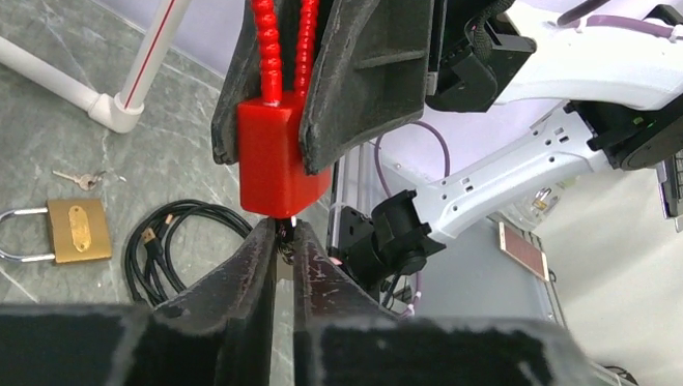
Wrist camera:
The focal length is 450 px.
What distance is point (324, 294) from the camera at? 9 cm
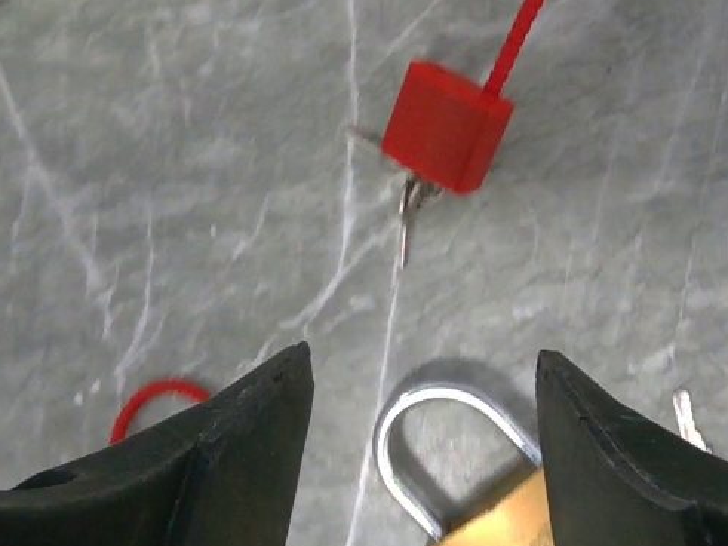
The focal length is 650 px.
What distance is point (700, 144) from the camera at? 19 cm
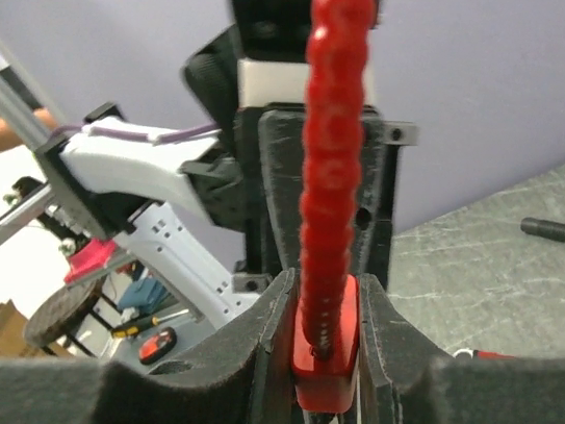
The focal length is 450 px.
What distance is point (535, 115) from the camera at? 71 cm
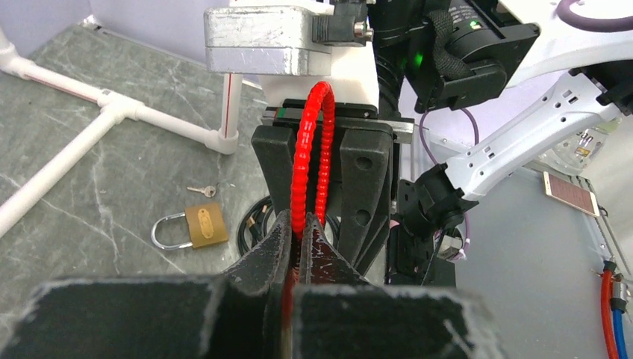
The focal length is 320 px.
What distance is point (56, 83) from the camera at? 53 cm
